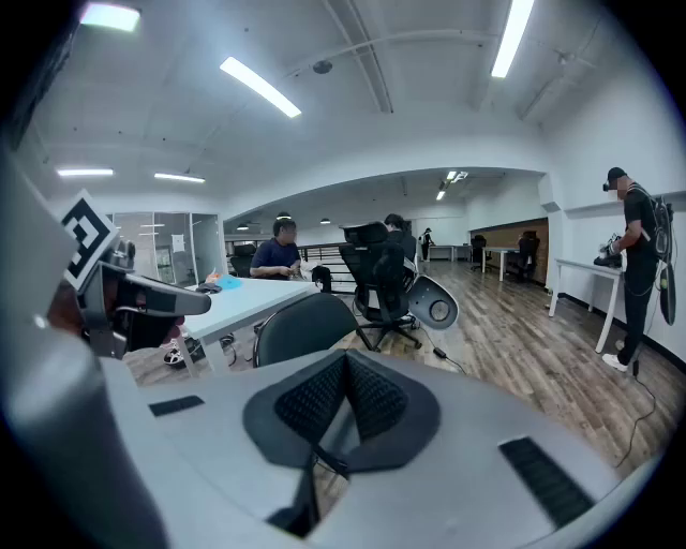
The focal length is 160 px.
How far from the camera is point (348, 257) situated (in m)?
1.231

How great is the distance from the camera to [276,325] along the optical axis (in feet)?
1.275

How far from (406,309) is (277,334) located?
3.516ft

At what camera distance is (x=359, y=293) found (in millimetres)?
1438

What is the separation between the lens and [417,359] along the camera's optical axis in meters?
1.174

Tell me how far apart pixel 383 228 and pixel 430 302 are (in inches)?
27.58

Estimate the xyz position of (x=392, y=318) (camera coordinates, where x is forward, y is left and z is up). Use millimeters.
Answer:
(1225, -387, -382)

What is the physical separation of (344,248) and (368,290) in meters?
0.381

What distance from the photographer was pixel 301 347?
423mm

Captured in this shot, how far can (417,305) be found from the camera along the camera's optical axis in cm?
124.7

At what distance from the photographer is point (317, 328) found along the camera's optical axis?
1.620 feet

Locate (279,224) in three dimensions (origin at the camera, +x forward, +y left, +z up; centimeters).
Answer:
(155.6, 66.1, 47.1)

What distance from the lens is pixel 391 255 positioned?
103.7cm

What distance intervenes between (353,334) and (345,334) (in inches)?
47.67

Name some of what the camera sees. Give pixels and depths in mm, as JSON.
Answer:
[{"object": "backrest", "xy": [306, 325], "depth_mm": 464}]
